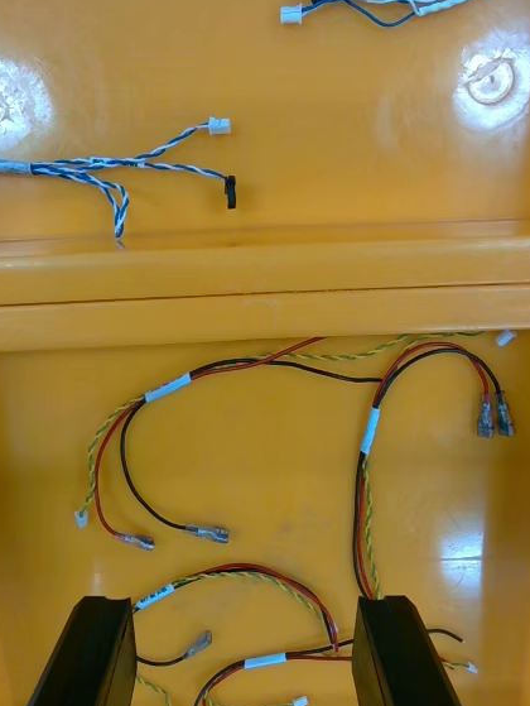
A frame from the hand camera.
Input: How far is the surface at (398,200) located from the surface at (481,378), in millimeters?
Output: about 93 millimetres
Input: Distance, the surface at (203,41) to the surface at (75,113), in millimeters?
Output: about 59 millimetres
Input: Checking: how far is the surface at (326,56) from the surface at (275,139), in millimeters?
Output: about 37 millimetres
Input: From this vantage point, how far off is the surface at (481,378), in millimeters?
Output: about 241 millimetres
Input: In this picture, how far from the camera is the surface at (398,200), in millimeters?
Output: about 219 millimetres
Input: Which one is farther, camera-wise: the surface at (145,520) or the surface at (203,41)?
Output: the surface at (145,520)
